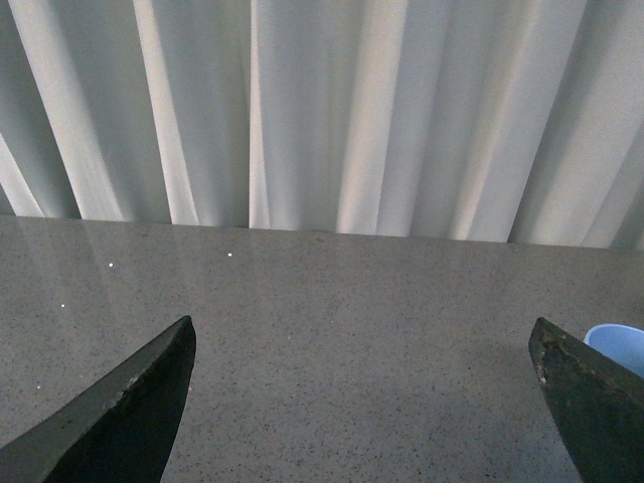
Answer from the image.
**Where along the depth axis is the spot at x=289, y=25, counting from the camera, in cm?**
50.5 centimetres

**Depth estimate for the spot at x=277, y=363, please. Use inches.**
17.1 inches

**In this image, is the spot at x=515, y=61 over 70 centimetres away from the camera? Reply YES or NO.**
NO

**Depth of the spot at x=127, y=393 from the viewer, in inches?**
2.8 inches

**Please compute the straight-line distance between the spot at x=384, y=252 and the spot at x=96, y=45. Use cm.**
50.8 centimetres

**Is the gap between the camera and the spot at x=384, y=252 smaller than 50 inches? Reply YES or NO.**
YES

